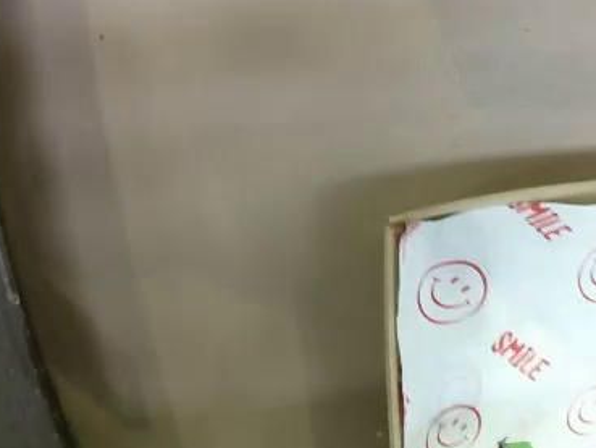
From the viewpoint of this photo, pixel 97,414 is 6.3 inches away.
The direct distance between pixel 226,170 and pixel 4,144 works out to 2.4 inches.
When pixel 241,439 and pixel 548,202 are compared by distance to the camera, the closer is pixel 548,202.
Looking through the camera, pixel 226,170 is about 5.6 inches away.
